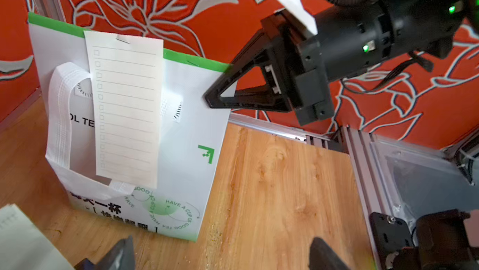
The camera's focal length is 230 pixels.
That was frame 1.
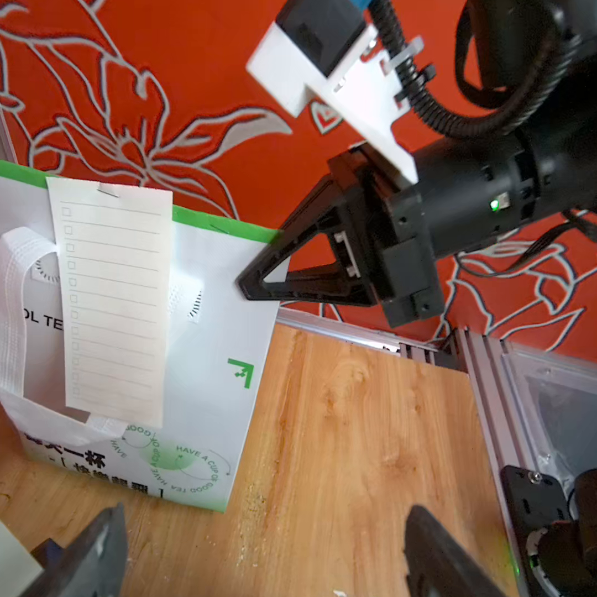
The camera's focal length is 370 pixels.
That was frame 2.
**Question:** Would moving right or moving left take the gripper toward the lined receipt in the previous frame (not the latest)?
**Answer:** Left.

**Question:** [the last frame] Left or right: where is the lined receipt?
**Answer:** Left.

